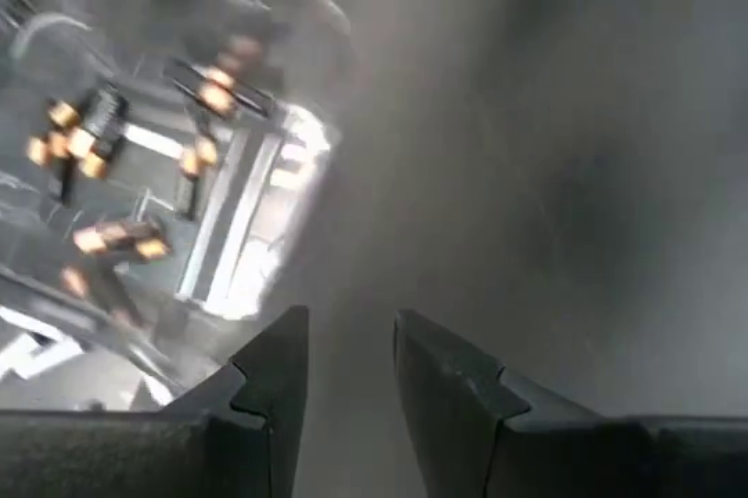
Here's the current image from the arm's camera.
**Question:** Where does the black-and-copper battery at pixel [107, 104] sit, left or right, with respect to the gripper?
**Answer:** Left

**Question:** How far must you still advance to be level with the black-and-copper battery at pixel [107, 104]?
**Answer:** 21.7 cm

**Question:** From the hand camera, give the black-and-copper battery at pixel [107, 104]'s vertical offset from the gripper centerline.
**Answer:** 4.8 cm up

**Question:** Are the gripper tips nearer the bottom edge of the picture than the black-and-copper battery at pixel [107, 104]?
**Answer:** Yes

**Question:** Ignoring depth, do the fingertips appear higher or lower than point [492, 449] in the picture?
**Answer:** Higher

